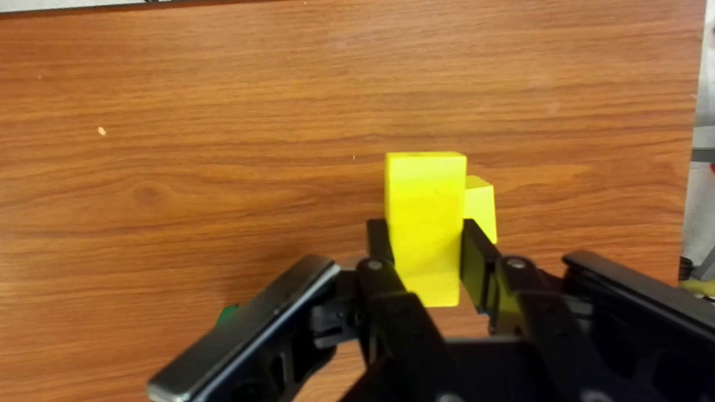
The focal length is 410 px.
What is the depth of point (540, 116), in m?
0.288
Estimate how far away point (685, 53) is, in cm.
28.4
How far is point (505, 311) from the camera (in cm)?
11.6
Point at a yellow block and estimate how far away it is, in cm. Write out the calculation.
Position in the image: (425, 175)
Edge pixels: (388, 228), (461, 229)
Apparent size = √((461 - 388)² + (229 - 228)²) = 73 px
Actual size ≈ 2.9 cm
Distance from the camera = focal length · actual size / apparent size = 410 · 2.9 / 73 = 16.3 cm
